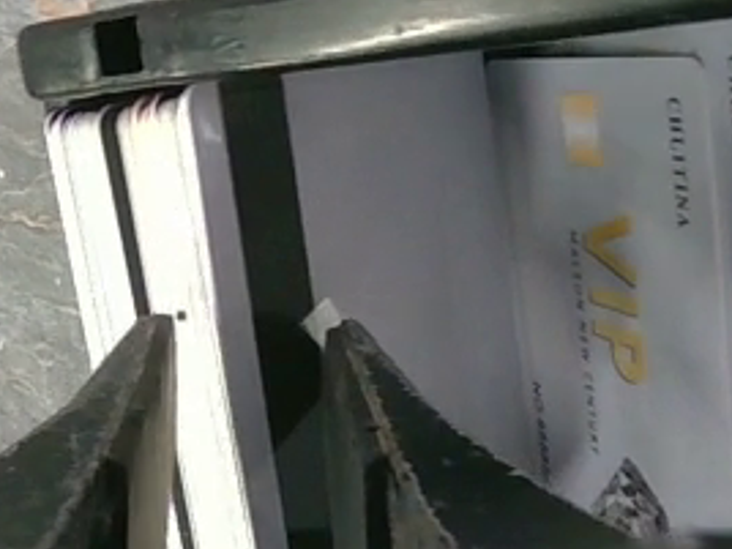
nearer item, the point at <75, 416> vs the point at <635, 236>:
the point at <75, 416>
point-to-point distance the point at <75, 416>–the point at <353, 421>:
1.1in
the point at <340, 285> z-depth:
6.1in
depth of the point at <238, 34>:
4.8in
